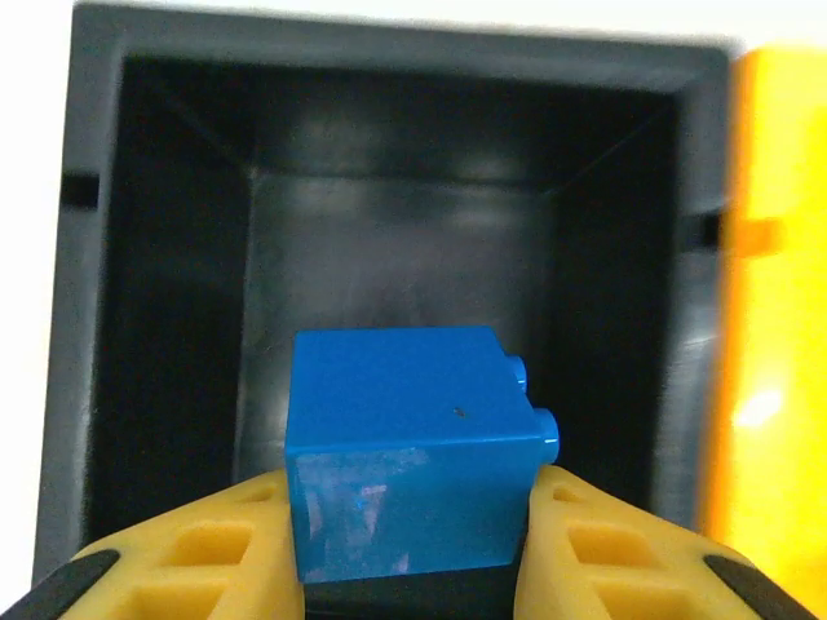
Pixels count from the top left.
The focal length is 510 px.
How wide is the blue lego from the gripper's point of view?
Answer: 4.0 centimeters
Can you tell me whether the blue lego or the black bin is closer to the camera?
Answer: The blue lego
